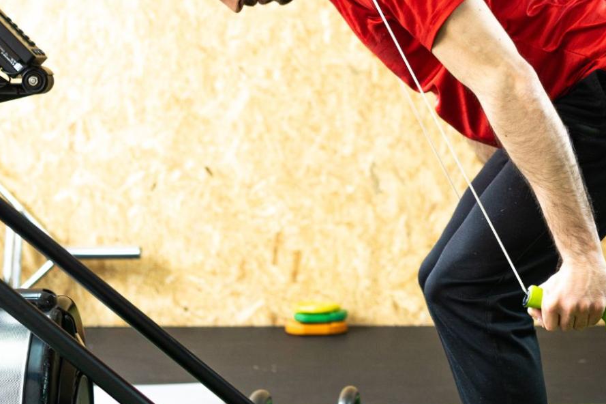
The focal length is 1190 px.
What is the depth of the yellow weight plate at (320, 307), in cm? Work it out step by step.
Edge pixels: (294, 308), (341, 308)
True size ≈ 16.2 cm
Size in the image = 341 - 294 = 47 px
Depth = focal length · true size / size in the image = 1190 · 16.2 / 47 = 410.2 cm
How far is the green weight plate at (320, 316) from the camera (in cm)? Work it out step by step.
Edge pixels: (293, 316), (347, 314)
True size ≈ 18.3 cm
Size in the image = √((347 - 293)² + (316 - 314)²) = 54 px
Depth = focal length · true size / size in the image = 1190 · 18.3 / 54 = 403.3 cm
